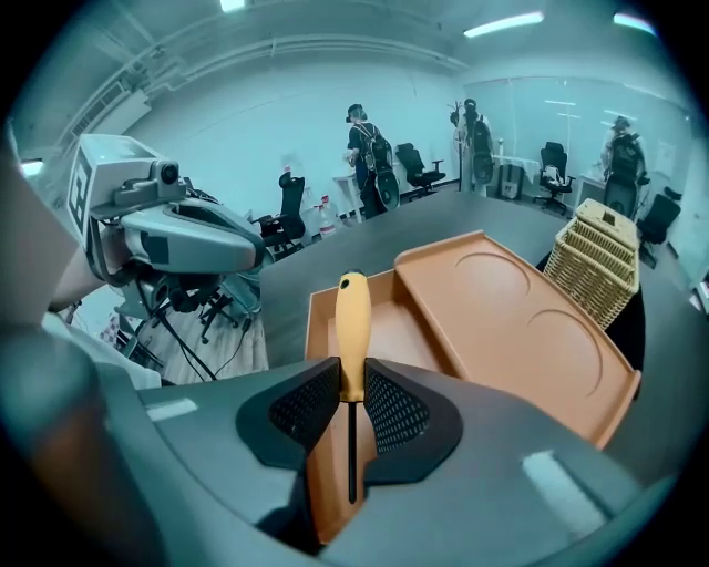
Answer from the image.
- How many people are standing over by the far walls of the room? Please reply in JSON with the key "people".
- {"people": 3}
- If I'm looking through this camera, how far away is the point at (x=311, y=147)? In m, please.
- About 2.05 m.
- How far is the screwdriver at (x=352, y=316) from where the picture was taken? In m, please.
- It's 0.11 m away.
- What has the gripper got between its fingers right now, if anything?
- The gripper is holding a screwdriver with a yellow handle and a dark shaft.
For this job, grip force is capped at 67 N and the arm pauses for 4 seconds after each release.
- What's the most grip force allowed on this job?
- 67 N
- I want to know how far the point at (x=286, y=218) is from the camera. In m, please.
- Somewhere near 1.72 m.
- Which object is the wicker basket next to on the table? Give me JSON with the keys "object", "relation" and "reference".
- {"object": "wicker basket", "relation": "next to", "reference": "orange tray-like lid"}
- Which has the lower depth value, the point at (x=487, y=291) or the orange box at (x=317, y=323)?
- The point at (x=487, y=291) sits closer.
